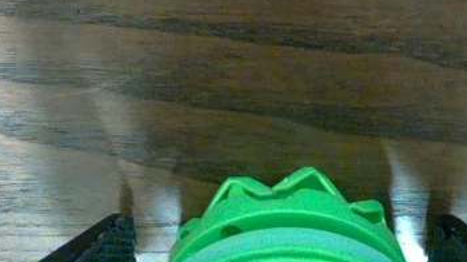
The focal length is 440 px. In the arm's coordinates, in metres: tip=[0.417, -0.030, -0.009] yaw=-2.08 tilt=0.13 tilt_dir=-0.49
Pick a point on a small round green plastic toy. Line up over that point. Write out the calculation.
Small round green plastic toy: at (288, 258)
Going straight down, the gripper lands at: (271, 238)
Offset right in the picture ≈ 0.003 m
Offset up in the picture ≈ 0.014 m, after correcting for the viewing angle (in raw pixels, the point is below the landing spot)
Picture right, in the arm's axes = (cos(yaw), sin(yaw)) = (cos(-2.08), sin(-2.08)) = (-0.487, -0.873)
Picture up, in the arm's axes = (-sin(yaw), cos(yaw)) = (0.873, -0.487)
Move = offset right * picture right + offset up * picture up = 0.003 * (-0.487, -0.873) + 0.014 * (0.873, -0.487) = (0.011, -0.009) m
New position = tip + move = (0.417, -0.030) + (0.011, -0.009) = (0.428, -0.039) m
Length of the move = sqrt(0.011^2 + (-0.009)^2) = 0.014 m
Lined up already (within 0.02 m)? 0.014 < 0.02, so yes
